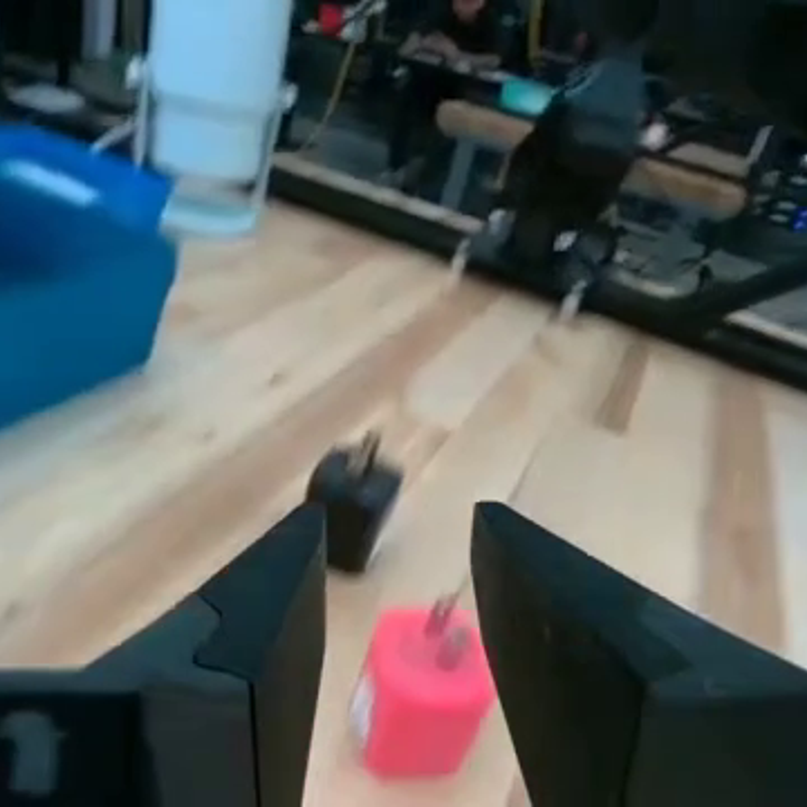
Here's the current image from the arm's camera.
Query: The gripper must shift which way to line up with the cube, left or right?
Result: Right
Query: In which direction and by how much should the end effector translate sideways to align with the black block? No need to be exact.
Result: Left 5 mm
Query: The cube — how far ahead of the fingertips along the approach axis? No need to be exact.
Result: ~79 mm
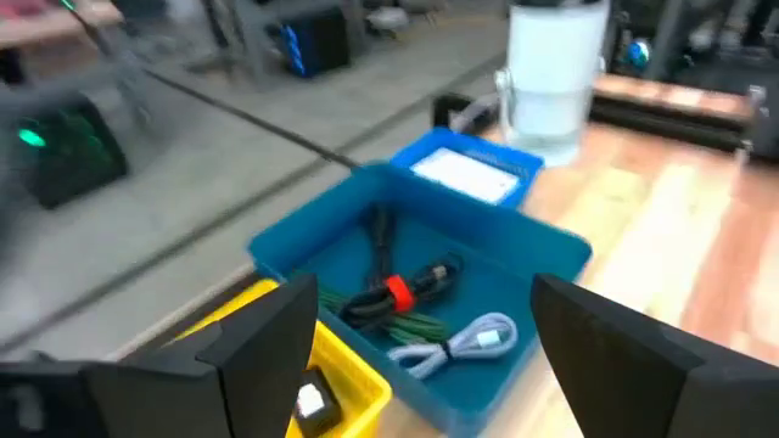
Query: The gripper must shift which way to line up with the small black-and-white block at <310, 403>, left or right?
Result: Left
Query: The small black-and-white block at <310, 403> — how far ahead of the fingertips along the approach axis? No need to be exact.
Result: ~109 mm
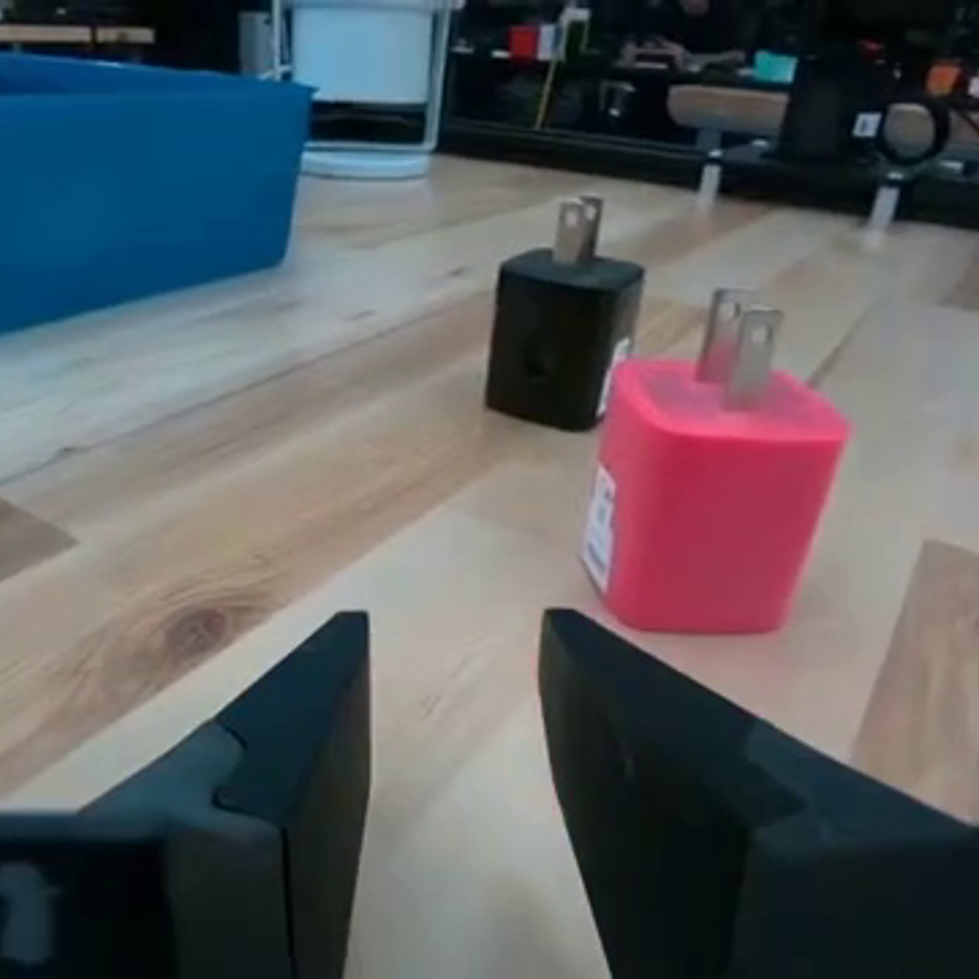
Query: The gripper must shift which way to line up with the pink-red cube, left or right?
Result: Right
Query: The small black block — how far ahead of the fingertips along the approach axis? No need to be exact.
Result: ~127 mm
